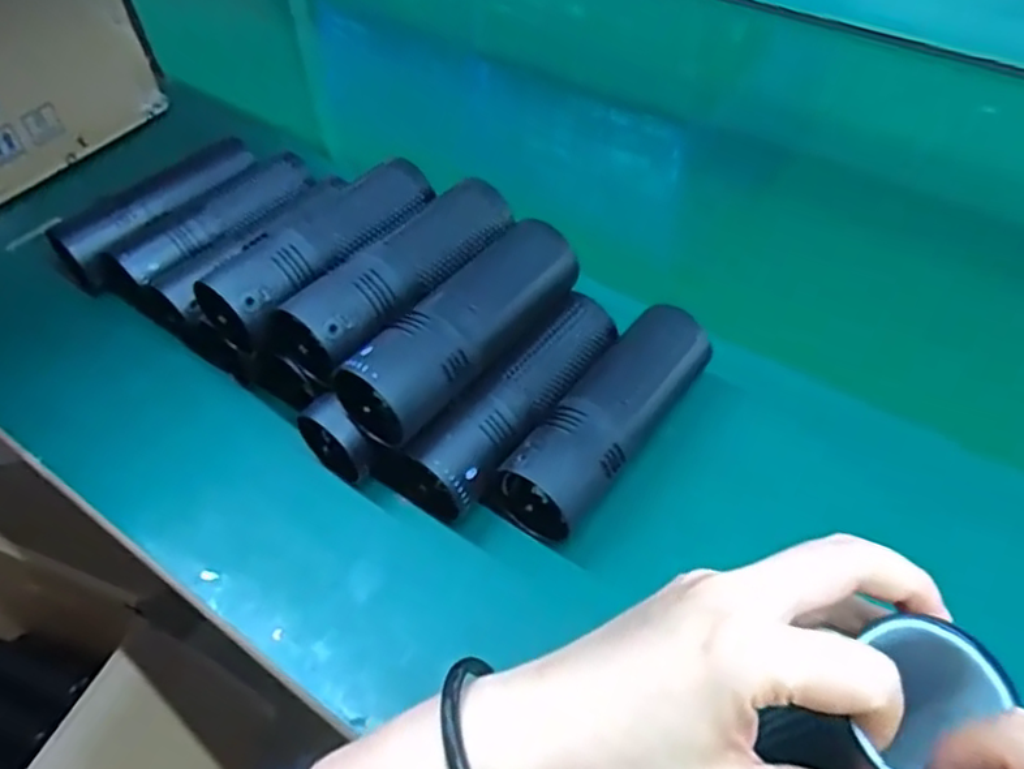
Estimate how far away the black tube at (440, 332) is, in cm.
45.9
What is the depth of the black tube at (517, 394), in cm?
47.0
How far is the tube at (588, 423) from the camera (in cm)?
46.7
